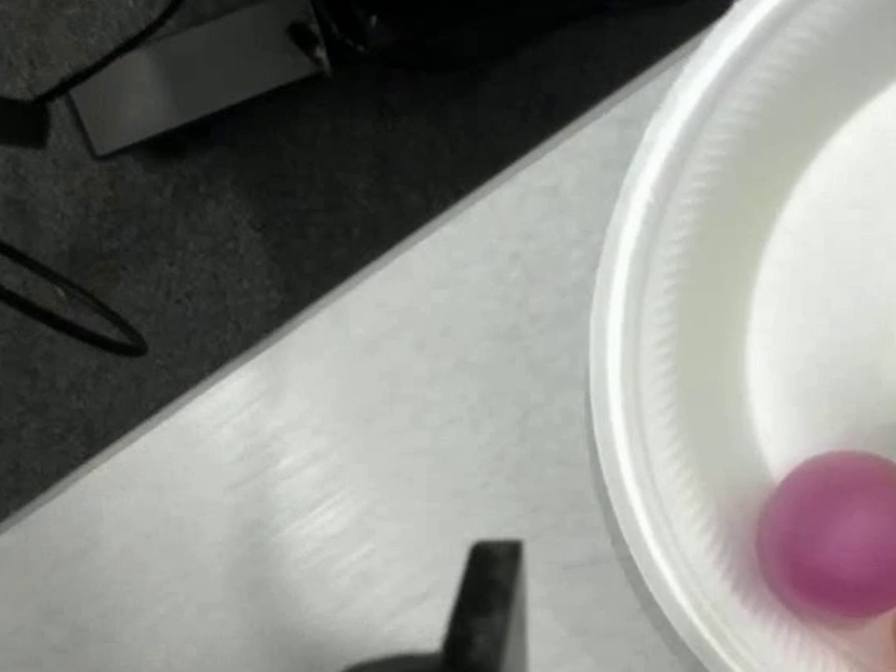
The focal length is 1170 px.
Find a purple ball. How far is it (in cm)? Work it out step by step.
Position in the image: (842, 540)
Edges: (846, 452), (846, 620)
Span in the image = 620 - 452 = 168 px
Physical span ≈ 3.8 cm
Distance from the camera = focal length * physical span / span in the image = 1170 * 3.8 / 168 = 26.5 cm
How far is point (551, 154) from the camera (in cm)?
28.4
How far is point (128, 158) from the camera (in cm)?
105.0
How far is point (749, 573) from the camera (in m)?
0.291
